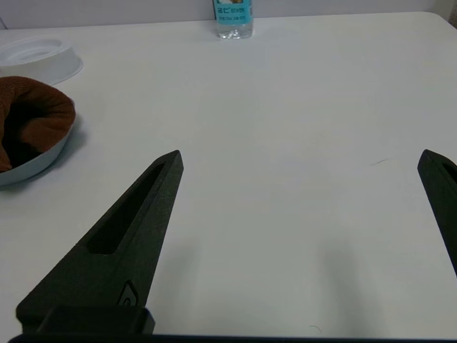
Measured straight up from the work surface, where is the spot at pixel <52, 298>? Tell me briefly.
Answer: Its height is 0.123 m.
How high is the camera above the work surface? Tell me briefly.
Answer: It's 0.181 m up.
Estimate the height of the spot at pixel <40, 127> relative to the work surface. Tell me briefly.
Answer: Its height is 0.040 m.
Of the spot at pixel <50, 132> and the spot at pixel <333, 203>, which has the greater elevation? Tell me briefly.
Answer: The spot at pixel <50, 132> is higher.
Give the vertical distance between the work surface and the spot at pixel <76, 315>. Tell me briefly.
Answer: Its height is 0.125 m.
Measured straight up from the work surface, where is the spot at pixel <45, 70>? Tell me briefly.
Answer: Its height is 0.018 m.
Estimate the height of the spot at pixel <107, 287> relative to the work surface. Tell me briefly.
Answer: Its height is 0.121 m.
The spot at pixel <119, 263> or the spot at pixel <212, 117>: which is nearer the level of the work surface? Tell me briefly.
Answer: It's the spot at pixel <212, 117>.
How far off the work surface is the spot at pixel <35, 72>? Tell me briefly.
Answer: Its height is 0.018 m.
